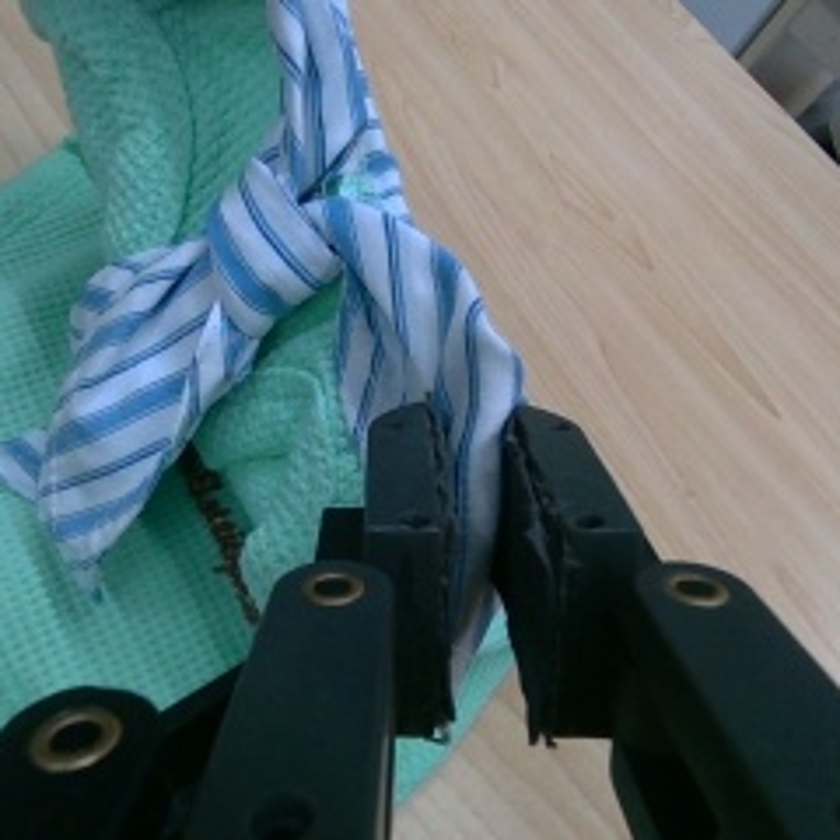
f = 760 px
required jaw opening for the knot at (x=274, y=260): 1.5 centimeters.
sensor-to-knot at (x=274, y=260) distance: 10.1 centimeters.
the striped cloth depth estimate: 10.9 centimeters.
